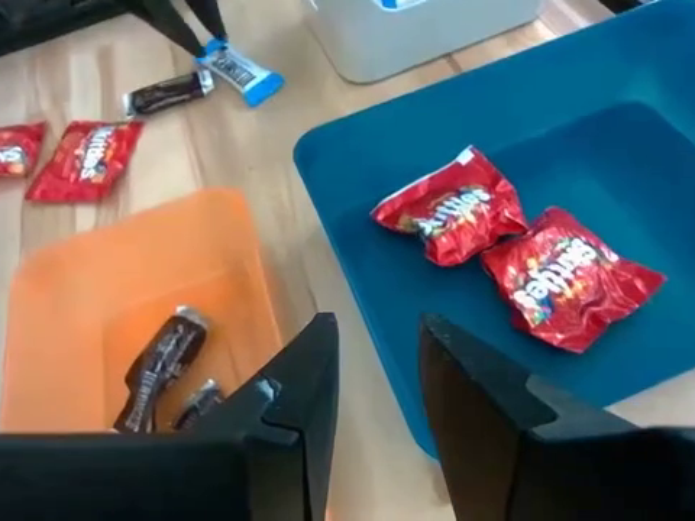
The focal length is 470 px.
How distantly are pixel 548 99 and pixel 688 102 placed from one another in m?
0.087

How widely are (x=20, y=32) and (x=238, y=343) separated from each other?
1.411 feet

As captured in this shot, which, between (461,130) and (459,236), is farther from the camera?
(461,130)

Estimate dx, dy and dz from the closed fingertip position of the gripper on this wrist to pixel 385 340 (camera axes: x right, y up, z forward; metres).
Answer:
(0.011, -0.026, 0.151)

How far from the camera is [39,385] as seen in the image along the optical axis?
8.92 inches

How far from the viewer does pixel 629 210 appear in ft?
0.920

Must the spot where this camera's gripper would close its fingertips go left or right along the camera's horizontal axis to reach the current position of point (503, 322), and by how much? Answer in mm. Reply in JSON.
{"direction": "right", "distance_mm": 74}

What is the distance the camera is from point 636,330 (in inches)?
9.59

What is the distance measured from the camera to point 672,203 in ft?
0.912

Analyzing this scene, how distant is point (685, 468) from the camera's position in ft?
0.119

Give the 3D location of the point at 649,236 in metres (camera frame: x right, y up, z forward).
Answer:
(0.174, 0.014, 0.270)

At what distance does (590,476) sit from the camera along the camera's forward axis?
0.155 feet

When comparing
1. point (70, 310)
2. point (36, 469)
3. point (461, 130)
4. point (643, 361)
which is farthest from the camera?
point (461, 130)

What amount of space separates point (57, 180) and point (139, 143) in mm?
67

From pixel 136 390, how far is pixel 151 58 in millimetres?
325

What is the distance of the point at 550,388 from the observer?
0.071 meters

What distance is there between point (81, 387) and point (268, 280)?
0.389 ft

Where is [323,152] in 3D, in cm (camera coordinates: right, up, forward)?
(-1.4, 6.2, 27.0)

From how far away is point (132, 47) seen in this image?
17.63 inches

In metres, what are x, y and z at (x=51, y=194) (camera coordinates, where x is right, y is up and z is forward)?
(-0.223, 0.050, 0.352)

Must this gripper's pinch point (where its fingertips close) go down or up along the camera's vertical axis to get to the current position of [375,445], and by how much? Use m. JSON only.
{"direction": "down", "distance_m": 0.074}

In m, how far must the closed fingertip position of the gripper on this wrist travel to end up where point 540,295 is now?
0.162

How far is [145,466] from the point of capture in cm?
3.4

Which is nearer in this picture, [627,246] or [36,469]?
[36,469]

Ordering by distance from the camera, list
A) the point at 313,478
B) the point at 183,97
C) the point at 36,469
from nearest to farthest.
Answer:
the point at 36,469 < the point at 313,478 < the point at 183,97

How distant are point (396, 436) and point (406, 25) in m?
0.274
